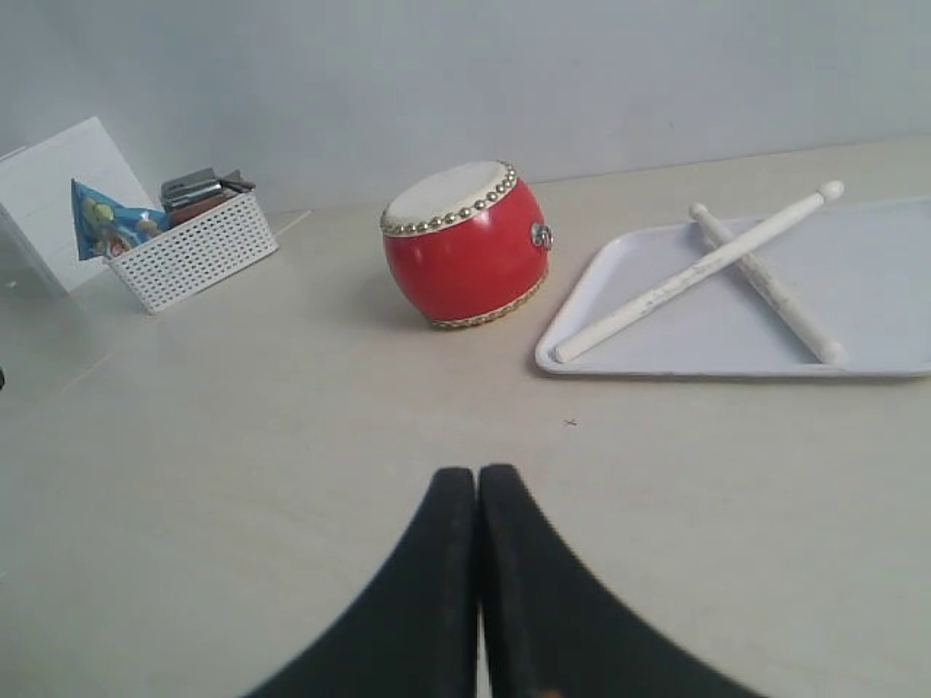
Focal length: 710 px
Prompt: Of the drumstick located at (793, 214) and the drum, how many sit further left in the photo than the drum: one or none?
Response: None

Prompt: If this picture were rotated 180 degrees, would the drumstick end up to the left or right of the drum?
Response: Left

